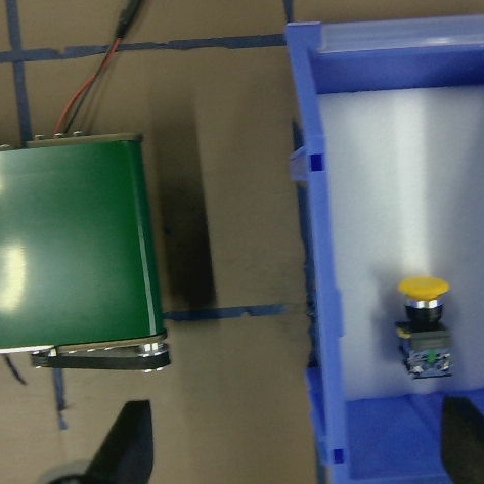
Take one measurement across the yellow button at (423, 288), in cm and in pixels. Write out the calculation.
Actual size ≈ 4.0 cm
Endpoints: (398, 288), (449, 288)
Apparent size = 449 - 398 = 51 px
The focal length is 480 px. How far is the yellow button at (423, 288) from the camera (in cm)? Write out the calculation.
Distance from the camera = focal length · actual size / apparent size = 480 · 4.0 / 51 = 37.6 cm
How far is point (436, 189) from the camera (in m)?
0.403
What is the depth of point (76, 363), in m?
0.383
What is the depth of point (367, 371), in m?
0.418
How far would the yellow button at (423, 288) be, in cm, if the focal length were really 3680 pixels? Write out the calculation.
Distance from the camera = focal length · actual size / apparent size = 3680 · 4.0 / 51 = 288.6 cm
